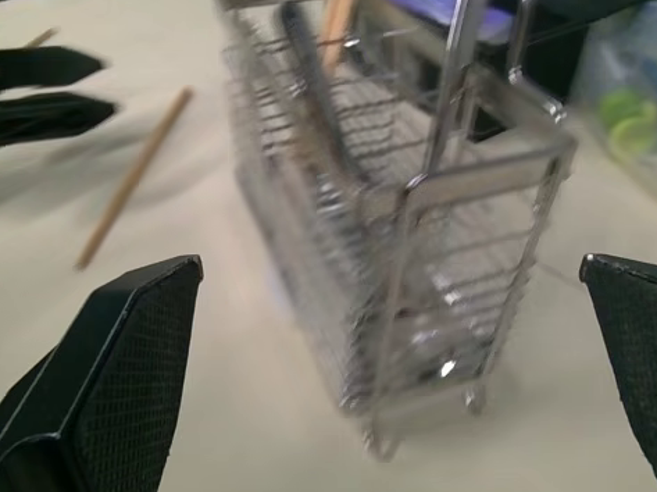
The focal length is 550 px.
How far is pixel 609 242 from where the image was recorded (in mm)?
381

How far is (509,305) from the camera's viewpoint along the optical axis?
9.32 inches

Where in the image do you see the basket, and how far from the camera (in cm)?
(400, 185), 16.7 cm

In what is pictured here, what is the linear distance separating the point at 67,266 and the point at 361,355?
0.682 ft

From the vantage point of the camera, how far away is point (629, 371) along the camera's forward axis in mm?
88

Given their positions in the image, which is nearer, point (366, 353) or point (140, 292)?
point (140, 292)

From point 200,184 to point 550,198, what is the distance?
0.916 feet

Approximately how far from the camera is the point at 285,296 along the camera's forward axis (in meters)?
0.328

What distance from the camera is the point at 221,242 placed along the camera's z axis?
36.4 cm

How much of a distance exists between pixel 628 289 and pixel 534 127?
125mm

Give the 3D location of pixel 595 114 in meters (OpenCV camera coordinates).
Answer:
(0.218, -0.108, 0.453)

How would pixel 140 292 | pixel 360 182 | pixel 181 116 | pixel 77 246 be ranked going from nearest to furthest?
pixel 140 292
pixel 360 182
pixel 77 246
pixel 181 116

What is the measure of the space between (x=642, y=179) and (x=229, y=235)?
30.3 centimetres

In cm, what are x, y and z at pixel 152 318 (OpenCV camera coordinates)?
(-2.5, 1.0, 7.6)

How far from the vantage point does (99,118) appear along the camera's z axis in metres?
0.374

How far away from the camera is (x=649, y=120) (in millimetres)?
419

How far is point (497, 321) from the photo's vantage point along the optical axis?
9.64 inches

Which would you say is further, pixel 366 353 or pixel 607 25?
pixel 607 25
